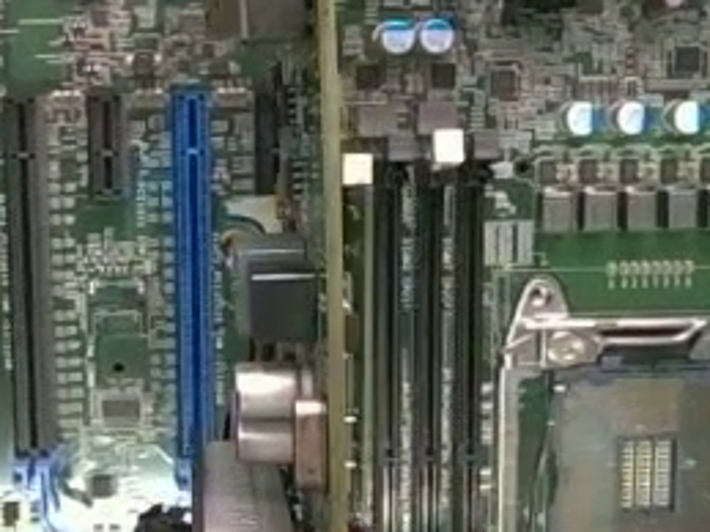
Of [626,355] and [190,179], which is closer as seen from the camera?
[190,179]

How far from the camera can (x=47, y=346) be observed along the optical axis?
0.26m

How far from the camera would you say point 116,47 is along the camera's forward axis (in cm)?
25.9

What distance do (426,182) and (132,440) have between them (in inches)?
3.87

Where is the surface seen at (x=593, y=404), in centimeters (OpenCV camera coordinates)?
(5.9, 3.5, 28.7)

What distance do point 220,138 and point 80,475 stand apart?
9.3 centimetres

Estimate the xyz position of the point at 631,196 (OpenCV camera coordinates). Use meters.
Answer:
(0.067, -0.017, 0.276)

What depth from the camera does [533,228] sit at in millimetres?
280

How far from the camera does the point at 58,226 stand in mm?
263

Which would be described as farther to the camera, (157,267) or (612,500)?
(612,500)

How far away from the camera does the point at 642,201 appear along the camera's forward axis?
0.28 metres

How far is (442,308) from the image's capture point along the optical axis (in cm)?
27.8

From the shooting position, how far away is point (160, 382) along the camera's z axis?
10.71 inches

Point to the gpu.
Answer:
(267,478)

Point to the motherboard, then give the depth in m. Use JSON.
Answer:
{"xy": [64, 344], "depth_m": 0.267}

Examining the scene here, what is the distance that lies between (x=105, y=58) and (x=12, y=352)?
7.7 centimetres

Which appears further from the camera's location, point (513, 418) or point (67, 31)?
point (513, 418)

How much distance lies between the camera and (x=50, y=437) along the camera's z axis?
0.27 metres

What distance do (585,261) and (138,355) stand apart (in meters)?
0.12
